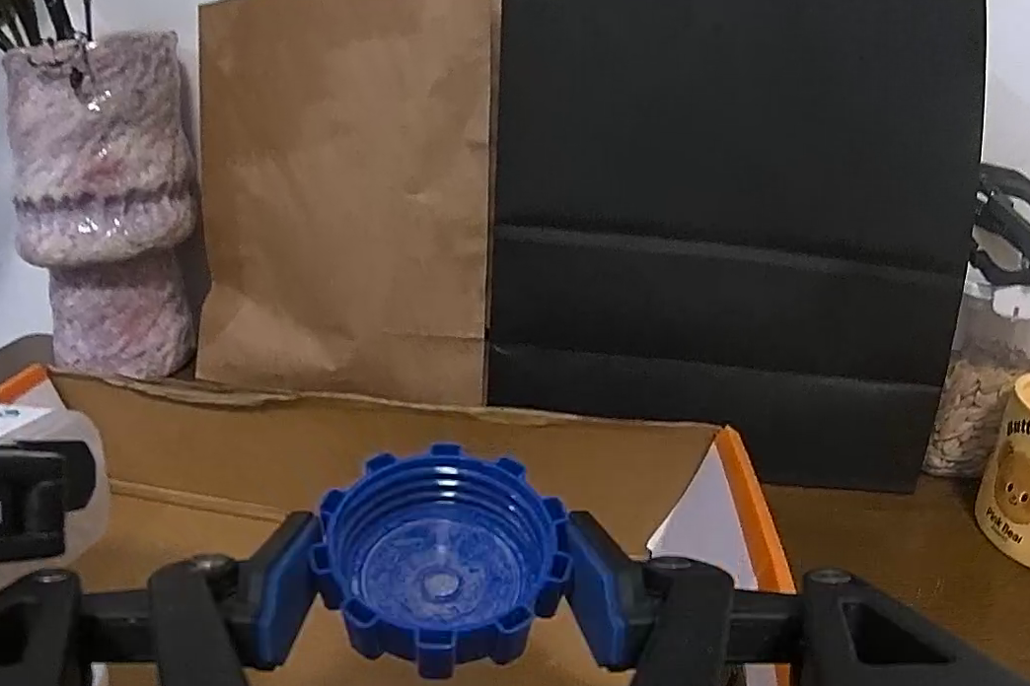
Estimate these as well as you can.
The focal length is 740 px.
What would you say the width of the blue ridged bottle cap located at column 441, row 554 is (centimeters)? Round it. 5 centimeters
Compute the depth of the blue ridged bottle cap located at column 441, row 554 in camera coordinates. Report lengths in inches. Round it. 6 inches
